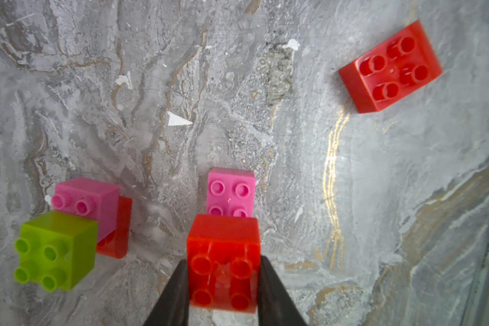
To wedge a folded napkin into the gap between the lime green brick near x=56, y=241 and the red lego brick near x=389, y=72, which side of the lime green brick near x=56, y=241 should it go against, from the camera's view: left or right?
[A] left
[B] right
B

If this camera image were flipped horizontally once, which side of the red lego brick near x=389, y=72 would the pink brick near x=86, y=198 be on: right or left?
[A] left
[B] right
B

